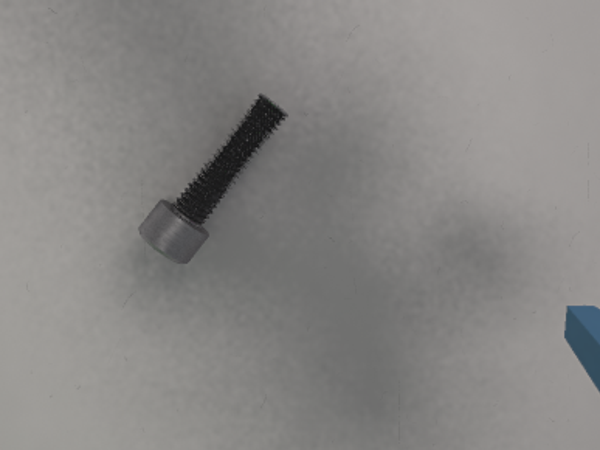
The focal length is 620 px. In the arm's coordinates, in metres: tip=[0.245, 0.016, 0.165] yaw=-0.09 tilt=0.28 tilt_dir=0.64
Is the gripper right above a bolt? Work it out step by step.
Bolt: at (194, 205)
Going straight down, the gripper lands at: (221, 189)
Gap right in the picture ≈ -0.013 m
Gap up in the picture ≈ -0.007 m
Picture right, in the arm's axes = (cos(yaw), sin(yaw)) = (cos(-0.09), sin(-0.09)) = (0.996, -0.090)
Picture up, in the arm's axes = (-sin(yaw), cos(yaw)) = (0.090, 0.996)
Move = gap right × picture right + gap up × picture up = -0.013 × (0.996, -0.090) + (-0.007) × (0.090, 0.996) = (-0.014, -0.006) m
Goal = tip + move = (0.245, 0.016) + (-0.014, -0.006) = (0.231, 0.010) m
Length of the move = √((-0.014)² + (-0.006)²) = 0.015 m
Lined up (within 0.02 m)? 0.015 < 0.02, so yes
